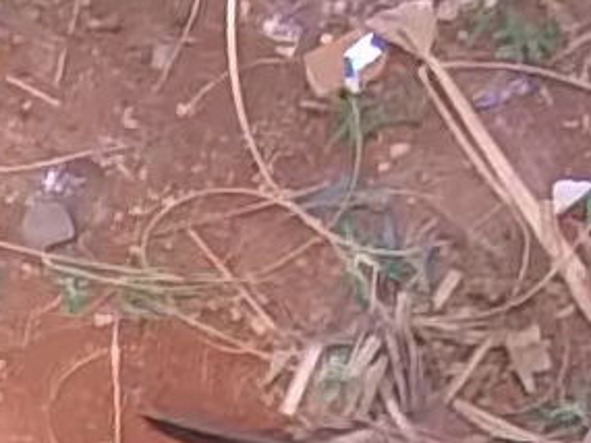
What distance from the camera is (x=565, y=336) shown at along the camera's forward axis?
2.840 ft

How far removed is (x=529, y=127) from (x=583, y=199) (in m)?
0.077

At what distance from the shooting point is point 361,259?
876 mm

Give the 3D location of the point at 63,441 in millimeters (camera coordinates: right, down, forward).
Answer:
(-145, 138, 816)

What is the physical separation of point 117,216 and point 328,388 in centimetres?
18.8

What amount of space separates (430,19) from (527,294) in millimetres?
233

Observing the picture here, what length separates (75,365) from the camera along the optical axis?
831mm

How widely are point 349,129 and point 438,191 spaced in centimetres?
8.0

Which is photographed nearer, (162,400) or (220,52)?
(162,400)

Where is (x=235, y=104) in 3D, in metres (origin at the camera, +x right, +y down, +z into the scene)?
(-0.043, -0.083, 0.911)

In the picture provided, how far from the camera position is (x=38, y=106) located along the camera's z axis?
2.989 feet

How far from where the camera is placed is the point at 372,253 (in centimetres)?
87.6

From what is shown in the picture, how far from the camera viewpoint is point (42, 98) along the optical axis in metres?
0.914

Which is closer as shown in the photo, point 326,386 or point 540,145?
point 326,386

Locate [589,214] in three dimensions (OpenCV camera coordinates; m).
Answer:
(0.205, -0.005, 0.887)

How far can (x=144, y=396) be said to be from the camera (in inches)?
32.65

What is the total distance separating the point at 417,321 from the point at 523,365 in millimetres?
78

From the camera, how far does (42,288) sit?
85.7 cm

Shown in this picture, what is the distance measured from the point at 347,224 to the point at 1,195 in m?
0.238

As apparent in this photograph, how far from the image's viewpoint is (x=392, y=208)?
896 mm

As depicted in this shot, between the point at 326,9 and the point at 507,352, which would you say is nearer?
the point at 507,352
